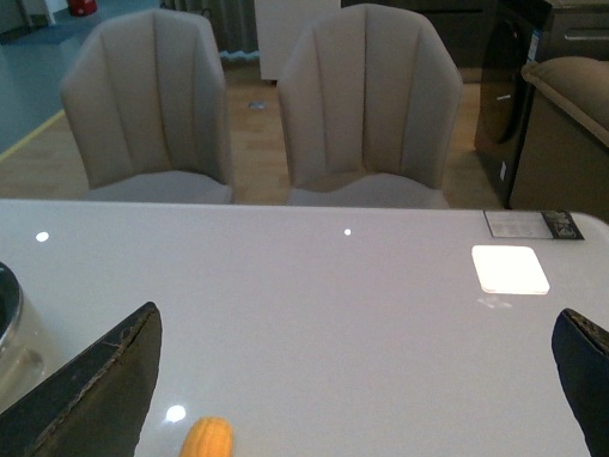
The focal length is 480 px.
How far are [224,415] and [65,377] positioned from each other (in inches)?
17.04

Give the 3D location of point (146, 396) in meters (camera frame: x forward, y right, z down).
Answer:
(0.093, -0.030, 0.032)

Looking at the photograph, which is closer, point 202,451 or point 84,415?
point 84,415

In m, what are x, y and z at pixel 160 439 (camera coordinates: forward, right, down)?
(0.452, -0.134, 0.197)

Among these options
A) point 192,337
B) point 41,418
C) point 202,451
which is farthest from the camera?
point 192,337

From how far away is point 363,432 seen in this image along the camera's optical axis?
1.518 ft

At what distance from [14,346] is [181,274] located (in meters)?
0.295

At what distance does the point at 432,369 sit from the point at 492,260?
0.233 metres

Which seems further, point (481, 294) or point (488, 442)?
point (481, 294)

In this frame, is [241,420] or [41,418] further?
[241,420]

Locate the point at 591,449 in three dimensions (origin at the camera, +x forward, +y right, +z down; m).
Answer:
(0.089, 0.054, 0.042)

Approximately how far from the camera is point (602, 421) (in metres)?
0.084

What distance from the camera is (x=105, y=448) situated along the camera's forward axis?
80 millimetres

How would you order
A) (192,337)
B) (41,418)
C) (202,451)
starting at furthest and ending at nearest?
1. (192,337)
2. (202,451)
3. (41,418)

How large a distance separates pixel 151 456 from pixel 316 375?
18.0 centimetres

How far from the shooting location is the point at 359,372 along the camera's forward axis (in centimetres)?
52.6

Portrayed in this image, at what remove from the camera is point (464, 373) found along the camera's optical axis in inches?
20.49

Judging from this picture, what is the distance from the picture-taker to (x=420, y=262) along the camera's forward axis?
0.685 meters

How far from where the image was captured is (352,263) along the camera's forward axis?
0.689 m

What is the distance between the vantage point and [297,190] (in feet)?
4.057

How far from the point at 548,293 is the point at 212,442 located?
0.466m

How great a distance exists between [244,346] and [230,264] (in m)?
0.164

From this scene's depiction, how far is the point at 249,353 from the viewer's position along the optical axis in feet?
1.814
